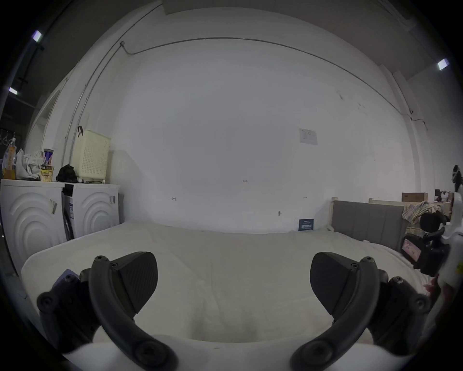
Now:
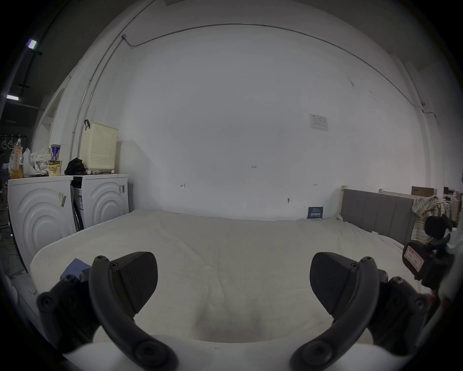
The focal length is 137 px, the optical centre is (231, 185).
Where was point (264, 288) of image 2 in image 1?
[259, 300]
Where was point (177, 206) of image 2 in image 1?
[168, 219]
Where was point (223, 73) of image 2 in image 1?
[217, 86]
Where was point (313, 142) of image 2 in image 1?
[303, 155]
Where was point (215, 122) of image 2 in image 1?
[207, 136]
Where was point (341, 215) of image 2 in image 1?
[331, 226]
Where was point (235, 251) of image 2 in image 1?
[228, 265]
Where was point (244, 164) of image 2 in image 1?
[235, 178]
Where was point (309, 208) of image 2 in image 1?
[300, 220]
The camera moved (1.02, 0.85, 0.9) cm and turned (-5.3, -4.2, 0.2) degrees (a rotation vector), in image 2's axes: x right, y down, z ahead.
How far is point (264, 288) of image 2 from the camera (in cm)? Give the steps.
Match in image 1: (259, 300)
Lens distortion: too large to triangulate
Depth ~ 36.2 cm
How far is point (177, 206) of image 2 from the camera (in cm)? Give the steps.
Match in image 1: (168, 219)
Lens distortion: too large to triangulate
Depth ~ 124.9 cm
